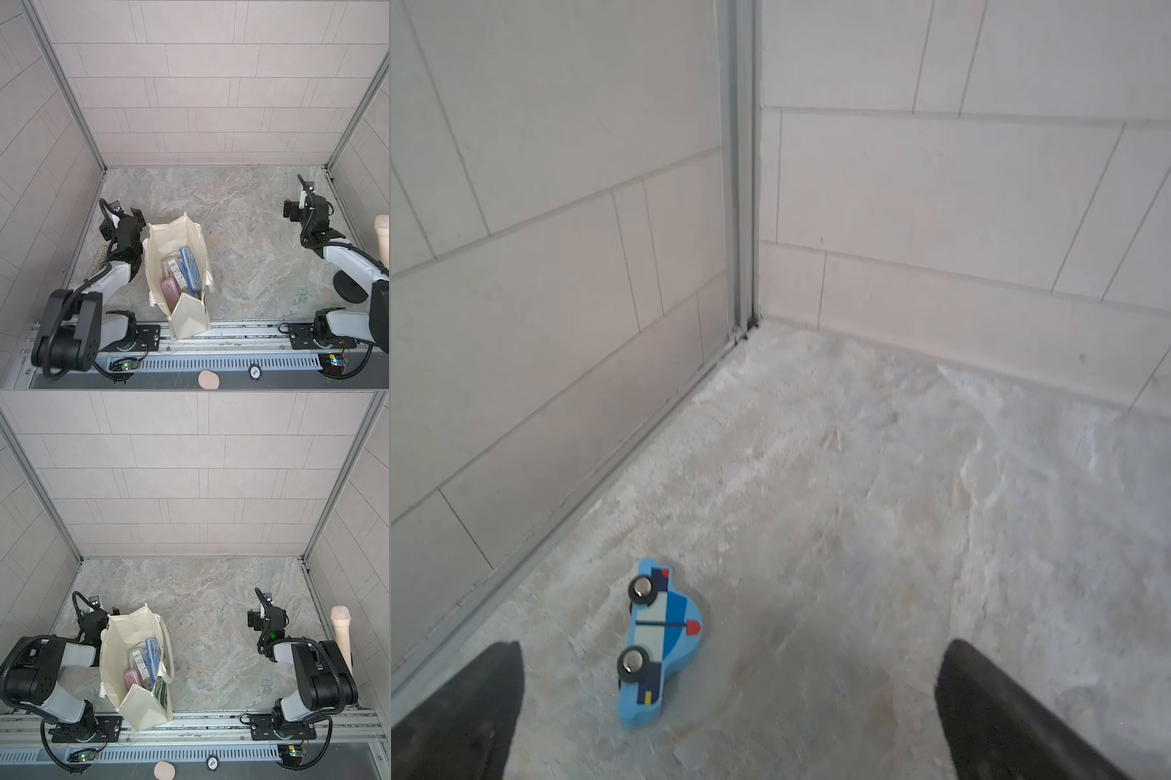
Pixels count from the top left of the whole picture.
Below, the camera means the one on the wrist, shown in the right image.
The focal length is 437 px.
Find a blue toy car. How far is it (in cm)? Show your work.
Position in the image: (659, 642)
Edge pixels: (627, 640), (697, 650)
Span in pixels = sqrt((697 - 627)**2 + (650 - 640)**2) = 71 px
Real span ~ 3.6 cm
Depth = focal length * real span / span in pixels = 437 * 3.6 / 71 = 22.2 cm
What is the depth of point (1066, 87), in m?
0.326
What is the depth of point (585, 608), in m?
0.261
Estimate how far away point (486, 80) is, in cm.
23.5
